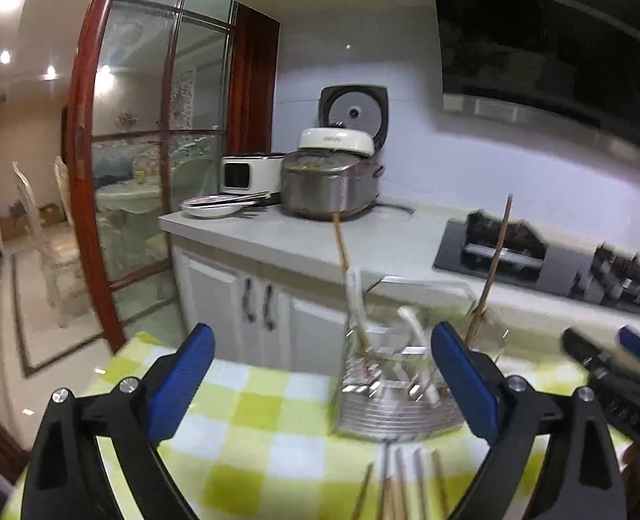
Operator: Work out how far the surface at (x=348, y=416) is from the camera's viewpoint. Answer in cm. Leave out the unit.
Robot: 27
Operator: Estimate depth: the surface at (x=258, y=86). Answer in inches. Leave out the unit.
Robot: 42
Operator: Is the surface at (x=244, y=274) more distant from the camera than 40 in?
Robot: no
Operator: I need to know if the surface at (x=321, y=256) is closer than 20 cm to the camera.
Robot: no
